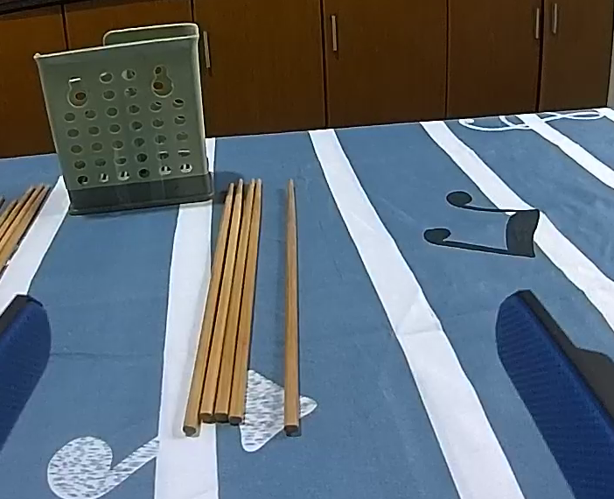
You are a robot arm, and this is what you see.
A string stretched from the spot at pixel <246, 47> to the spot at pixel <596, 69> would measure 132.3 centimeters.
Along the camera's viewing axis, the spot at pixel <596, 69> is 174.9 centimeters out.
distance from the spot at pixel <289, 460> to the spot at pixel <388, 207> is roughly 24.8 centimeters
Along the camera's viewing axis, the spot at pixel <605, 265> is 34.4 centimeters out.
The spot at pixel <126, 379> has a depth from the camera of 27.7 centimeters.
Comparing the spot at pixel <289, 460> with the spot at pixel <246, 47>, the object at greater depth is the spot at pixel <246, 47>.
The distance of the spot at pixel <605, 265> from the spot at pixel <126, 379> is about 32.1 centimeters.
